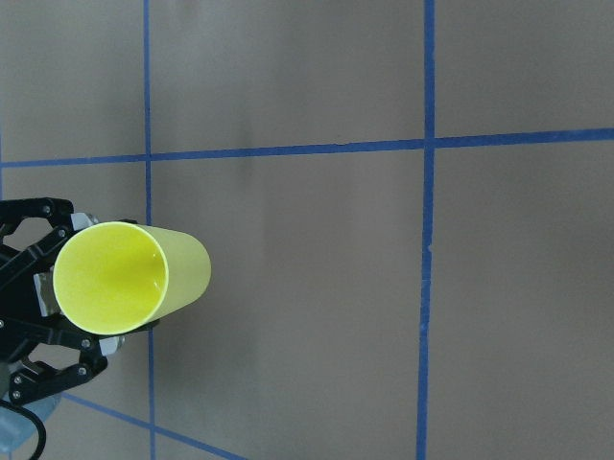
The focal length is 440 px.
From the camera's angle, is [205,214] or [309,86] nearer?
[309,86]

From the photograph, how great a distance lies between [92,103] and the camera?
2.232ft

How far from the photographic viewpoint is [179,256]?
0.294 m

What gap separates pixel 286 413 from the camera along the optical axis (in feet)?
1.757

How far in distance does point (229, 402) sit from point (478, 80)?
0.479 metres

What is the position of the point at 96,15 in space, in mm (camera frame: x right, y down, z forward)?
(-319, -322, 667)

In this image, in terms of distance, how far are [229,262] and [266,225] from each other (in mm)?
74

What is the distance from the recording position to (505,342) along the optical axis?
413 mm

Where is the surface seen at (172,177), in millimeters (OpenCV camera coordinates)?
(-185, -69, 607)

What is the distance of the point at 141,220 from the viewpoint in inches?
25.21

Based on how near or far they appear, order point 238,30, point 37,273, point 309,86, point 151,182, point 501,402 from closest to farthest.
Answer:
point 37,273
point 501,402
point 309,86
point 238,30
point 151,182

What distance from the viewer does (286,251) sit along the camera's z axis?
0.524 meters

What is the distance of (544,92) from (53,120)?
0.718 meters

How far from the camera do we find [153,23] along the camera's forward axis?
61.0 cm

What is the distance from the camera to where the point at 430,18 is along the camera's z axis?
43.1cm

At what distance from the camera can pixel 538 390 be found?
0.401 meters

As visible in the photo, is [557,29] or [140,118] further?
[140,118]

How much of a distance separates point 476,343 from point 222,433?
35.9cm

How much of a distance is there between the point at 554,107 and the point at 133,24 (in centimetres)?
55.5

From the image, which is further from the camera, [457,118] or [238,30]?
[238,30]

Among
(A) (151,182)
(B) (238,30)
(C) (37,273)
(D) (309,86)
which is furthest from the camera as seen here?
(A) (151,182)

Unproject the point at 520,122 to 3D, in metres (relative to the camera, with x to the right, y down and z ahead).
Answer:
(0.192, -0.096, 0.398)

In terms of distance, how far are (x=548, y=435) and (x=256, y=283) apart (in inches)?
13.36
